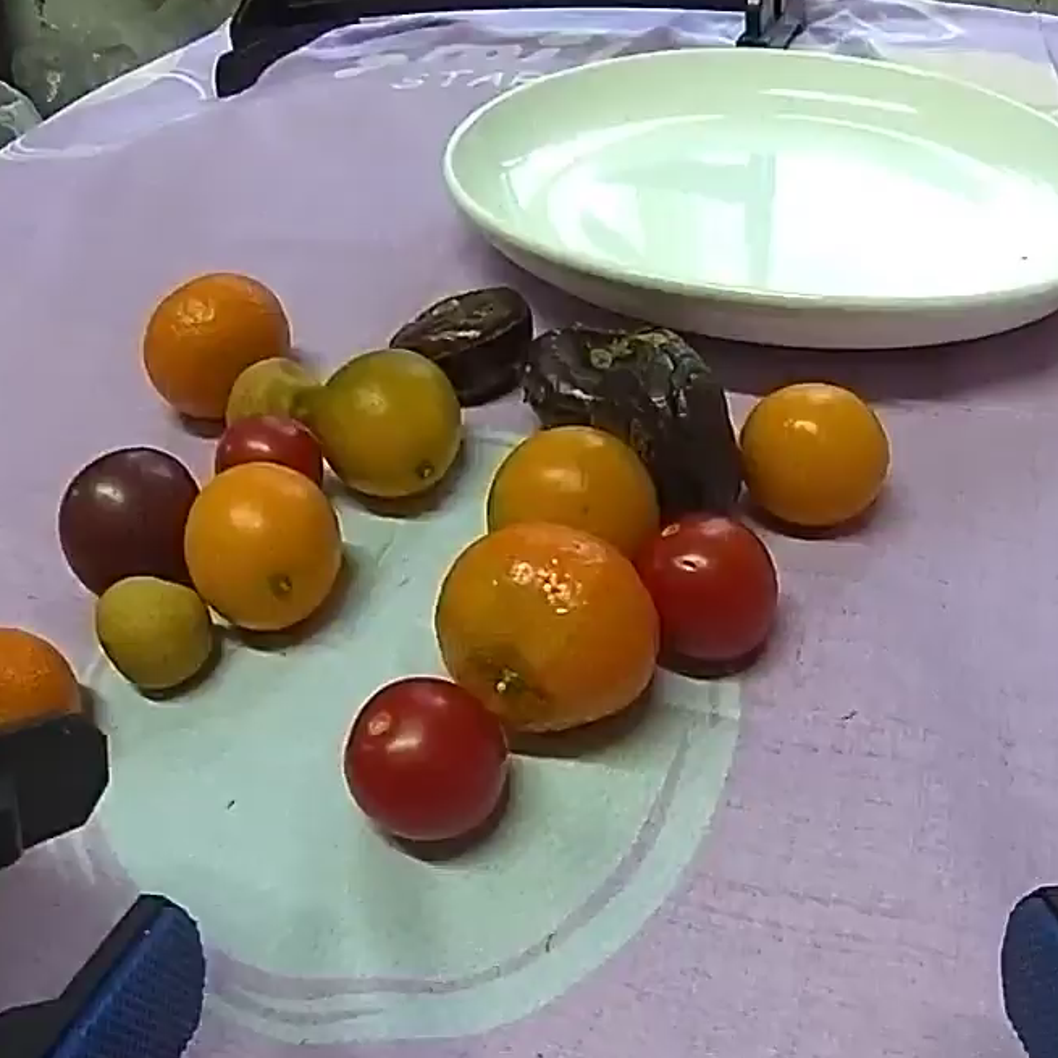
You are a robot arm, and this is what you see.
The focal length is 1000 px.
If a person described the dark brown fruit seen at (651, 391) as being to the left of the red cherry tomato seen at (427, 756) here, did they make an error? yes
If objects are stored in an array ordered by image column, with index 0 at the left, which gets the last index: the dark brown fruit seen at (651, 391) or the red cherry tomato seen at (427, 756)? the dark brown fruit
